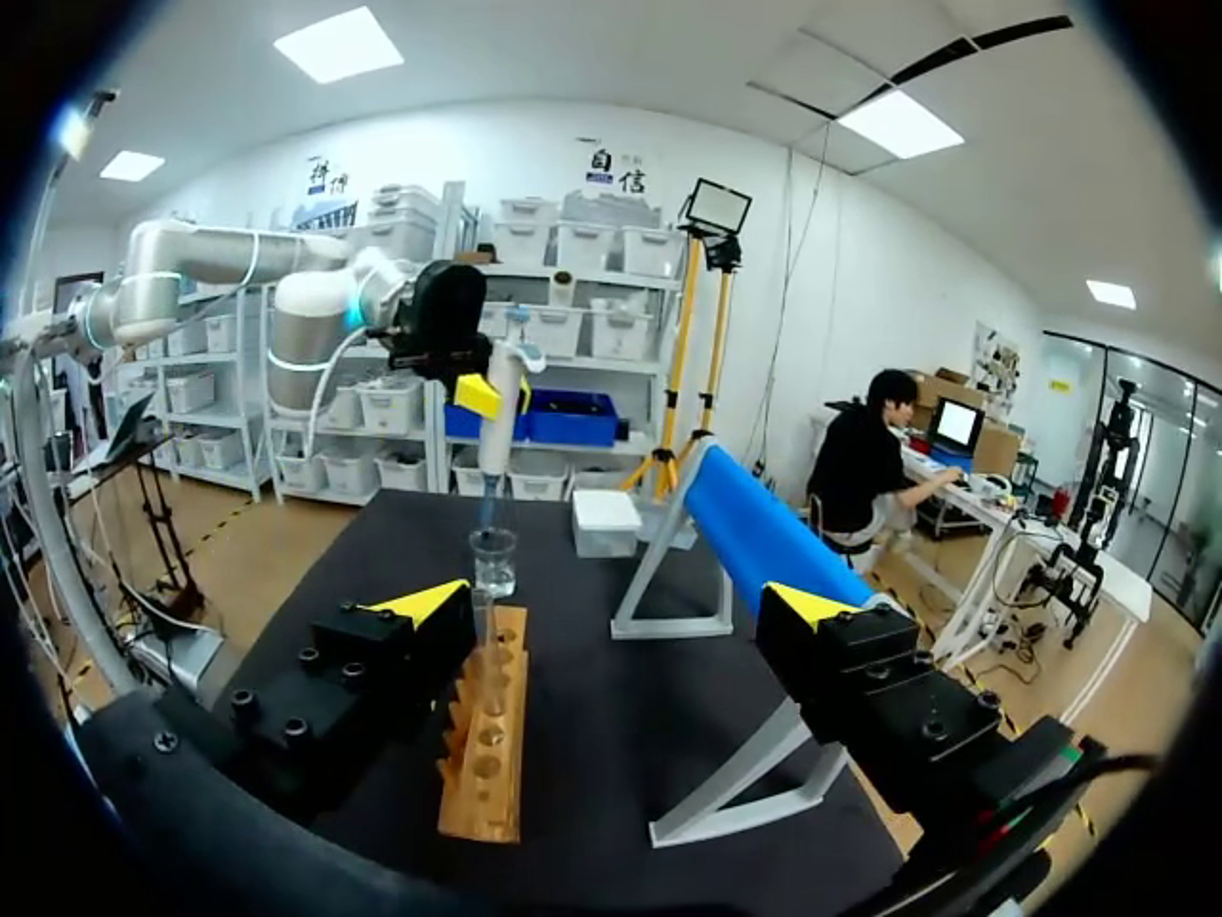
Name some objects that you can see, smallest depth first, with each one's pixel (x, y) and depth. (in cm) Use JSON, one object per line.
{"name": "white storage bin", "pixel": [606, 524], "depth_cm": 65.1}
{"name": "white storage bin", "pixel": [411, 237], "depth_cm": 164.6}
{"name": "white storage bin", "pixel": [512, 211], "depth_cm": 170.0}
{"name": "white storage bin", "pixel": [394, 404], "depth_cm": 171.5}
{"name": "white storage bin", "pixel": [556, 331], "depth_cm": 175.5}
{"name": "white storage bin", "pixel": [581, 247], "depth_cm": 175.8}
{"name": "white storage bin", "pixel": [520, 243], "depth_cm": 175.8}
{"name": "white storage bin", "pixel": [650, 253], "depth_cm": 176.0}
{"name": "white storage bin", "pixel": [300, 474], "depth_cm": 180.7}
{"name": "blue plastic bin", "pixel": [459, 421], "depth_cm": 183.3}
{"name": "white storage bin", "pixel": [621, 331], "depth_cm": 184.8}
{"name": "white storage bin", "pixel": [346, 472], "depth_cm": 187.2}
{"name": "blue plastic bin", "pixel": [558, 417], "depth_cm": 188.0}
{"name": "white storage bin", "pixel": [400, 472], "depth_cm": 191.9}
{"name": "white storage bin", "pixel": [533, 474], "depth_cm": 216.1}

